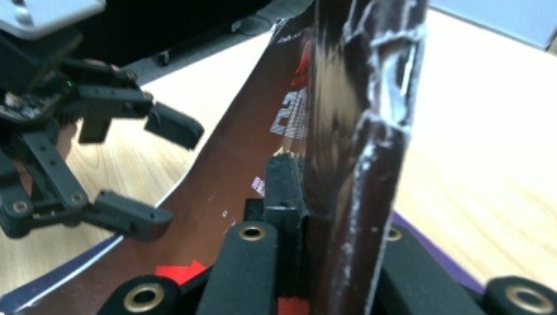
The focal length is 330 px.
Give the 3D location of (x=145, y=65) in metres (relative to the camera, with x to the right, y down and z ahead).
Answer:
(-0.622, -0.428, 1.511)

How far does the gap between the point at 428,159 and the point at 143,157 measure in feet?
0.861

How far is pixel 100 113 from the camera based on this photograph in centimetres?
21.4

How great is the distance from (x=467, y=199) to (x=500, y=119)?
0.108 metres

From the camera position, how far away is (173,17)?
1.377 metres

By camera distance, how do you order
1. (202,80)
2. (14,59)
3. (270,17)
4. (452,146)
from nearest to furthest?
(14,59), (452,146), (202,80), (270,17)

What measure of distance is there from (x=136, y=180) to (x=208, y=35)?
145.9 centimetres

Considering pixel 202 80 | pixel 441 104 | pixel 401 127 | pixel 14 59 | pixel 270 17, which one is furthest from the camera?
pixel 270 17

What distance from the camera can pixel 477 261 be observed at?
0.224 m

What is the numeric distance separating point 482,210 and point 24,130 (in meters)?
0.300

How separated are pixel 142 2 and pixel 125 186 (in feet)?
3.982

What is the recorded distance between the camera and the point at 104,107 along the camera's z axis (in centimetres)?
21.4

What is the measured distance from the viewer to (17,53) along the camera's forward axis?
147 mm

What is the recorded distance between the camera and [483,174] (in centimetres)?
27.1

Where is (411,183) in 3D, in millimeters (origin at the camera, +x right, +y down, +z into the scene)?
(110, 21, 271)

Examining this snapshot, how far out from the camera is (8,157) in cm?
15.3

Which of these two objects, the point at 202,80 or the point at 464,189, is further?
the point at 202,80

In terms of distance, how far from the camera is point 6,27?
0.138 m

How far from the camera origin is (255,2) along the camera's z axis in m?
1.581

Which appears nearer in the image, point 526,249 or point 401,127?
point 401,127

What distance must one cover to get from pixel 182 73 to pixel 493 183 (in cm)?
34.7

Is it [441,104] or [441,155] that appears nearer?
[441,155]

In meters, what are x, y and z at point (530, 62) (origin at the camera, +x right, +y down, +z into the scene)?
(0.280, -0.105, 0.366)
